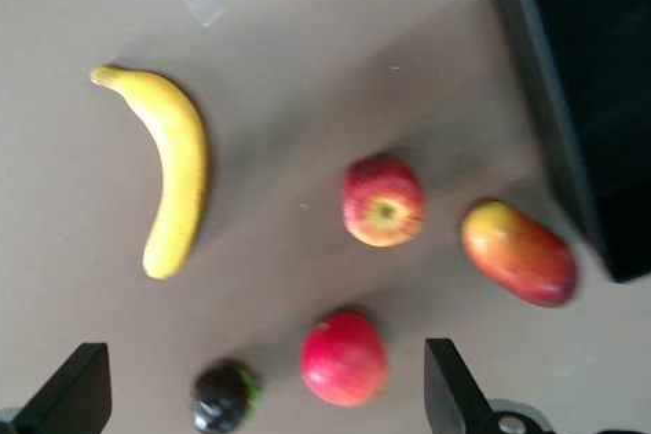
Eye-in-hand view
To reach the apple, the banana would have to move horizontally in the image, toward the right.
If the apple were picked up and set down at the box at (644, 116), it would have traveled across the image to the right.
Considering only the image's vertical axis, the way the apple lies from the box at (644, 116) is down.
